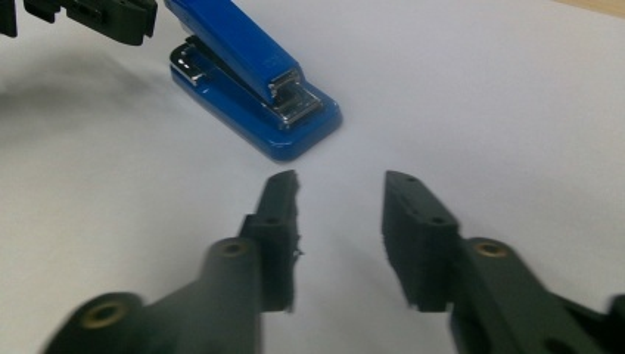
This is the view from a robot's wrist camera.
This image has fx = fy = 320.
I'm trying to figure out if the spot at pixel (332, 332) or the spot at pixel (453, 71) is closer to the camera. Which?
spot at pixel (332, 332)
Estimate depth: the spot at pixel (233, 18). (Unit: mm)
173
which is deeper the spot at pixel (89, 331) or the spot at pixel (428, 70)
spot at pixel (428, 70)
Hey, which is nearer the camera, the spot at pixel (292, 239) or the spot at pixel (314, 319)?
spot at pixel (292, 239)
